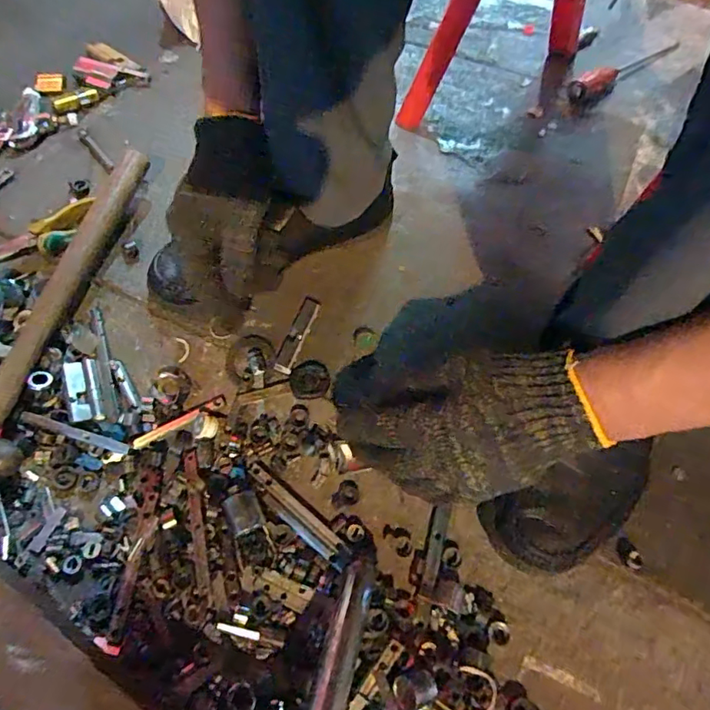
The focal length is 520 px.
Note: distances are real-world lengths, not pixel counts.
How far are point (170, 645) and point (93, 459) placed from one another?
153mm

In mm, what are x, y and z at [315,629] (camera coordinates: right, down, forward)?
(-30, 194, 376)

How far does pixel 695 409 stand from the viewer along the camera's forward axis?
0.289 m

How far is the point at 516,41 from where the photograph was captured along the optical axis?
2.666 feet

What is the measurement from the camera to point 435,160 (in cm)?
61.6

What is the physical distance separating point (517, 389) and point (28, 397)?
15.09 inches

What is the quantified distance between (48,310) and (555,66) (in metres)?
0.728

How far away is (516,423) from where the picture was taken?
321 millimetres

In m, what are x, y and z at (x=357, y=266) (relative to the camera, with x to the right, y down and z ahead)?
(0.000, -0.088, 0.517)

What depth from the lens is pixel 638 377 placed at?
29.6cm

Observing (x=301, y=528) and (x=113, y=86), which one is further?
(x=113, y=86)

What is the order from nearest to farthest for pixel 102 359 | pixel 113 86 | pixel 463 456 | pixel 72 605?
pixel 463 456
pixel 72 605
pixel 102 359
pixel 113 86

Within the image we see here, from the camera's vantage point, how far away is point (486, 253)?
21.62 inches

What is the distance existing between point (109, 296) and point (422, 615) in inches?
14.79

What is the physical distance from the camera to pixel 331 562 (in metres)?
0.399

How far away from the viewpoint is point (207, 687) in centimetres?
35.0

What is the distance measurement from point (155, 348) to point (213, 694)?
0.268m

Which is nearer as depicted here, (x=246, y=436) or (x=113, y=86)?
(x=246, y=436)

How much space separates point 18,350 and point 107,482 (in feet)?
0.448

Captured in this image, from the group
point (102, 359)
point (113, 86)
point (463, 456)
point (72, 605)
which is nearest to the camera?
point (463, 456)

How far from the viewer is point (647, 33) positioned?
936mm

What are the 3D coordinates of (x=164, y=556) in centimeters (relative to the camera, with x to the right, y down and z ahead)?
(-14.3, 15.0, 38.1)

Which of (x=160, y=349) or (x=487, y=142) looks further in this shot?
(x=487, y=142)
